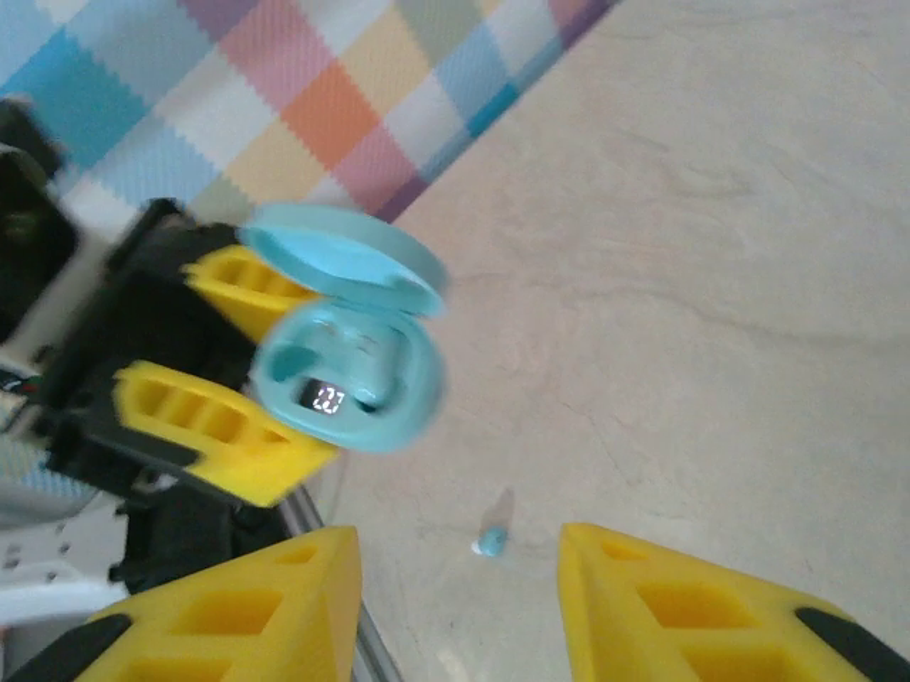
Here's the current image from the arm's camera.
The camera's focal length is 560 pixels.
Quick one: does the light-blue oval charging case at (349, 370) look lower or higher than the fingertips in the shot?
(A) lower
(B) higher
(B)

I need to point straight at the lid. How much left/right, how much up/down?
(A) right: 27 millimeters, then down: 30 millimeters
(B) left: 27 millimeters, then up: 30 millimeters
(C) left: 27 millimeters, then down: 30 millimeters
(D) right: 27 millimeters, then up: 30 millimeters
(B)

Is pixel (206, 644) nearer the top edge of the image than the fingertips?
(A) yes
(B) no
(B)

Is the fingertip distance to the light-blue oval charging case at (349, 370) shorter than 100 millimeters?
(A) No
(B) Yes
(B)

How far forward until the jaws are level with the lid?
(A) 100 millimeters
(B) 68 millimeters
(B)

